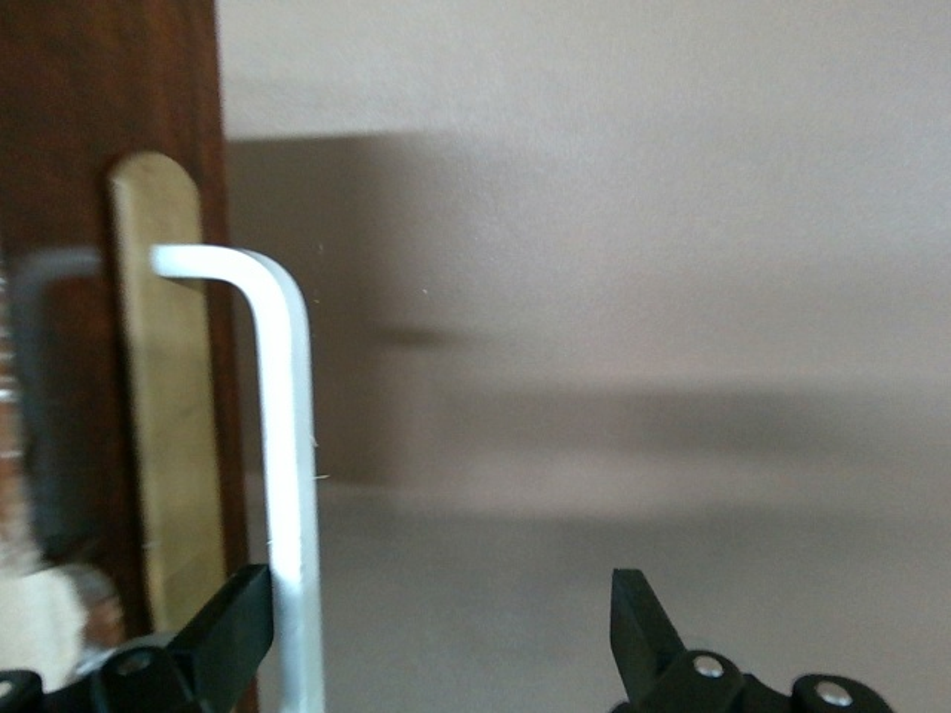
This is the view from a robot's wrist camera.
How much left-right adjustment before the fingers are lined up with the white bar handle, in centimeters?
3.2 centimeters left
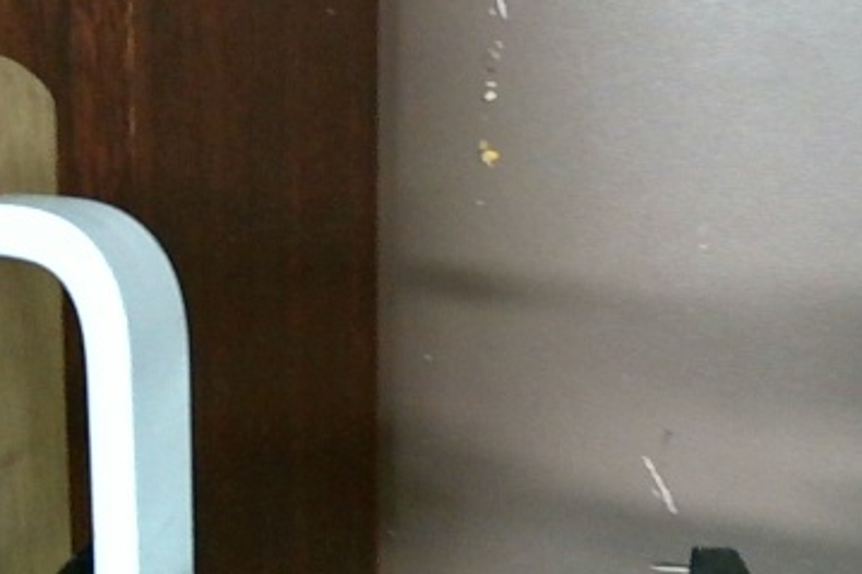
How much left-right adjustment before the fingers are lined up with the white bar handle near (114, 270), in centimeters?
3.8 centimeters left
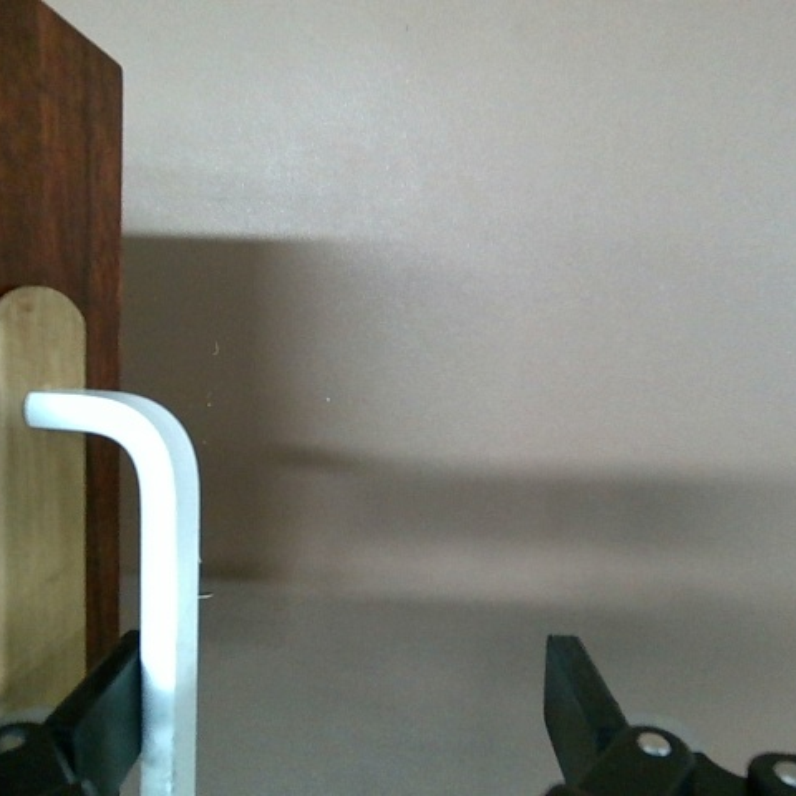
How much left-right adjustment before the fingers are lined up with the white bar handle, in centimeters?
4.2 centimeters left
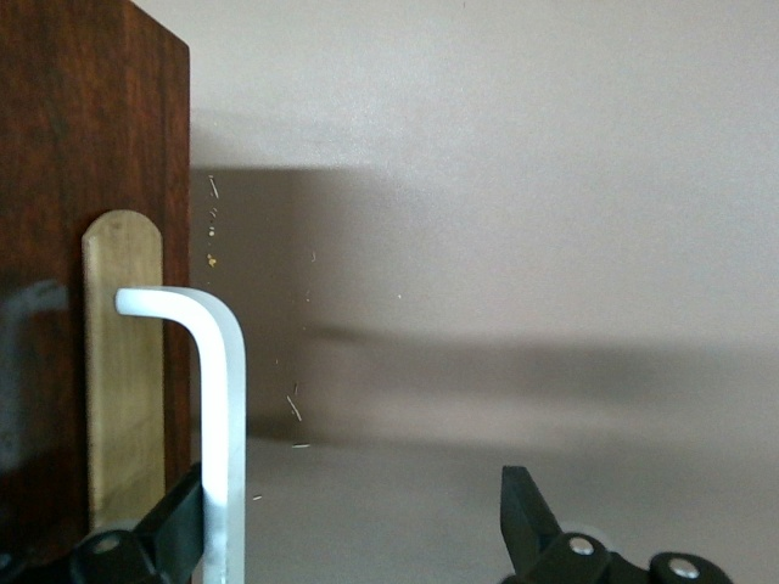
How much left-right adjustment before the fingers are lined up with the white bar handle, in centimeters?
3.7 centimeters left
